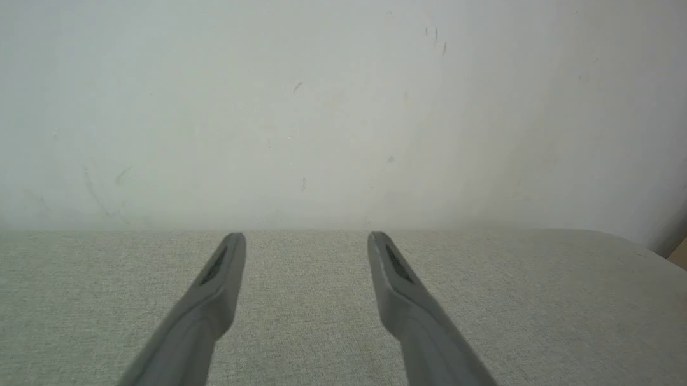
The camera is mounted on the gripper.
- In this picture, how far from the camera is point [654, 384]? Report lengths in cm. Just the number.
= 21.4
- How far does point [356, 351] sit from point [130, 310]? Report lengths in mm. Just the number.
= 146
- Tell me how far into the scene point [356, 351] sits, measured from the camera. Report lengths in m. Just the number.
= 0.193
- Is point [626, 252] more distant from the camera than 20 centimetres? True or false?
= true
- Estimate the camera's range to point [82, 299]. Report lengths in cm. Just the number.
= 18.7
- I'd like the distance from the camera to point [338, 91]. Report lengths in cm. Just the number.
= 38.5
